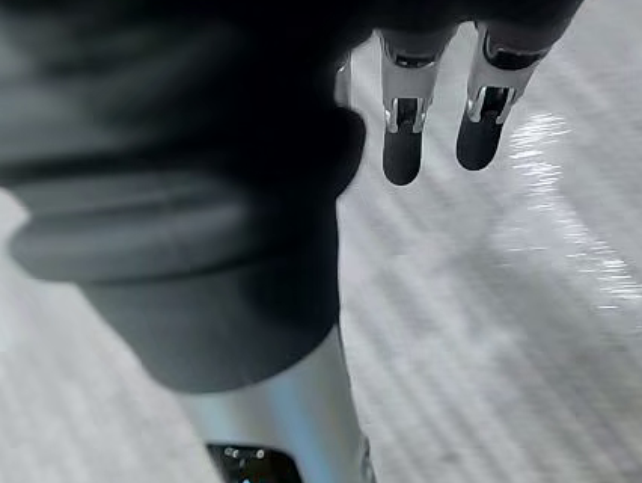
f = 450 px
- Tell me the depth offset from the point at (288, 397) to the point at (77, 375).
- 931 mm
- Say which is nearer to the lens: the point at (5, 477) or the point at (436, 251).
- The point at (436, 251)
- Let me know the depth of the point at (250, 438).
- 66 mm
